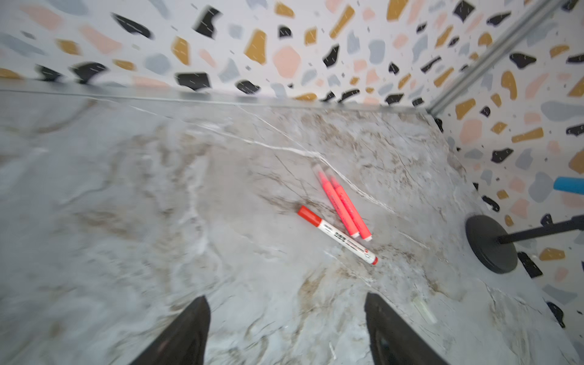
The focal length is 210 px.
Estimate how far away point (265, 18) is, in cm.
32.5
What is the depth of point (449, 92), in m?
0.57
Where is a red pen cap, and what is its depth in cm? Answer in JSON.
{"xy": [305, 212], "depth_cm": 31.9}
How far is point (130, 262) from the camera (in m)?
0.24
